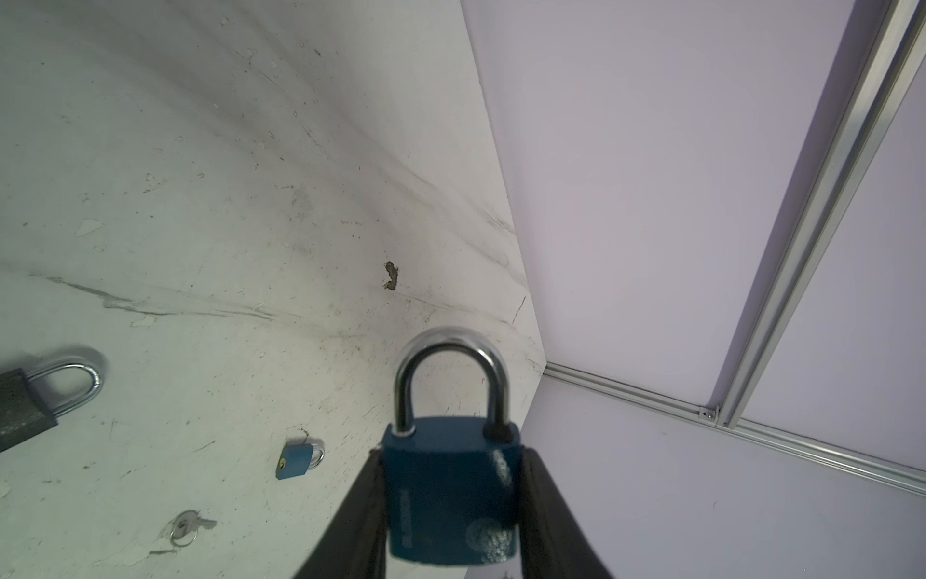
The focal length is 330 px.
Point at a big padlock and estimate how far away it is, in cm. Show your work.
Location: (451, 459)
Opposite edges: (382, 446), (520, 446)
Size in pixels = 520 - 382 = 138 px
Real size: about 3.6 cm
Depth = focal length * real size / size in pixels = 330 * 3.6 / 138 = 8.6 cm
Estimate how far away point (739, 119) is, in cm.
36.2
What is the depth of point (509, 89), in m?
0.460
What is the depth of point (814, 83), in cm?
31.7
